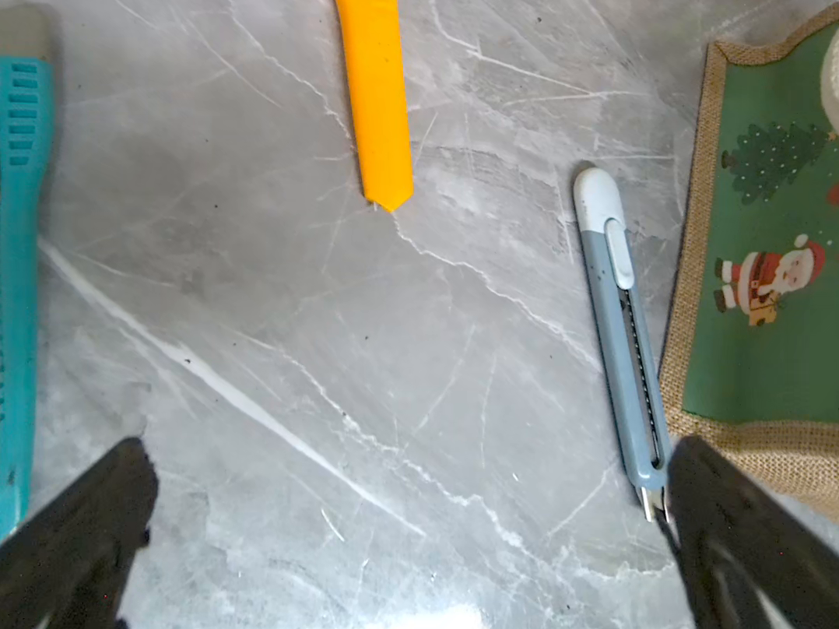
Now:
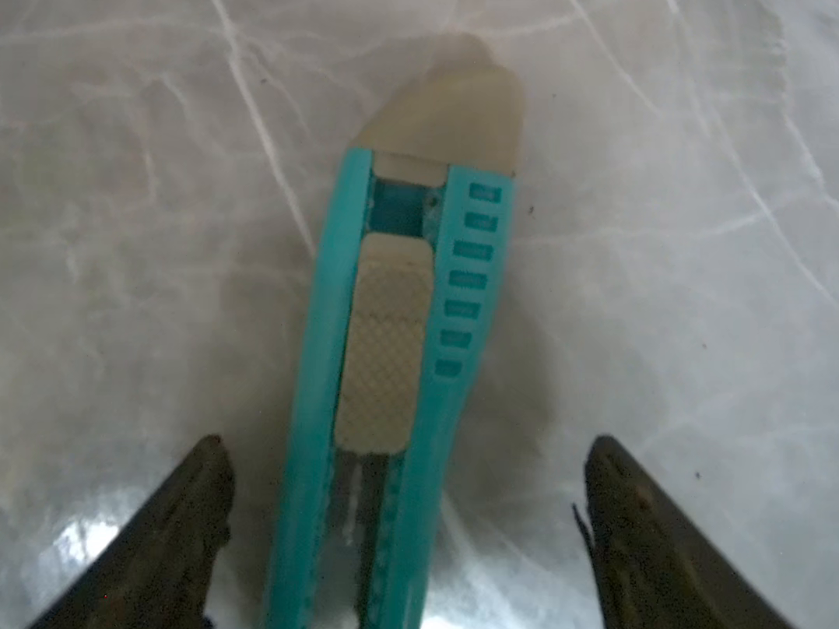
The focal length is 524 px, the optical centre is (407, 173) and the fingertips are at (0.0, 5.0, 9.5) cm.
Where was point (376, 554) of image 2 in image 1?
out of view
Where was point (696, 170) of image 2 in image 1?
[184, 52]
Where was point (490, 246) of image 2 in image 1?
[35, 95]
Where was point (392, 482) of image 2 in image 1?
out of view
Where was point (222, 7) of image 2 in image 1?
out of view
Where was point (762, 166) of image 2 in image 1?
[224, 45]
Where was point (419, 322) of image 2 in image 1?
out of view
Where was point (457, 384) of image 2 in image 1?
[28, 169]
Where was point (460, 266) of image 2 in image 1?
[15, 107]
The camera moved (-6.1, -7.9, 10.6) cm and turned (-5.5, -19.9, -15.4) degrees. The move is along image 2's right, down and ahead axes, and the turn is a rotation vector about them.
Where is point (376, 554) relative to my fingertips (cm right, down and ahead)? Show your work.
In image 1: out of view, so can't triangulate
Estimated depth ≈ 9.3 cm
Right of the camera ≈ -0.5 cm
Down from the camera ≈ 6.4 cm
From the fingertips = (right, down, depth) - fingertips = (-0.5, 6.4, 9.3) - (0.0, 5.0, 9.5) = (-0.5, 1.4, -0.2) cm
Between the fingers? maybe
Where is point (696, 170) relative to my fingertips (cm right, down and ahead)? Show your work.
In image 1: (184, 52)
Lens distortion: small
Corrected for the turn = (184, 52) rotated by (5.5, 19.9, 15.4) degrees = (417, -21)
Parallax in x = 417 - 696 = -279 px
Pixels from centre = 417 - 407 = 10 px
Depth = (focal length · move right - pixels from centre · move ahead) / parallax = (524 · (-6.1) - 10 · 10.6) / (-279) = (-3196.4 - 106) / (-279) = -3302.4 / (-279) = 11.8 cm
Right of the camera = (x - centre x) · depth / focal length = (696 - 407) · 11.8 / 524 = 6.5 cm
Down from the camera = (y - centre y) · depth / focal length = (170 - 173) · 11.8 / 524 = -0.1 cm
From the fingertips = (right, down, depth) - fingertips = (6.5, -0.1, 11.8) - (0.0, 5.0, 9.5) = (6.5, -5.1, 2.3) cm
Between the fingers? no
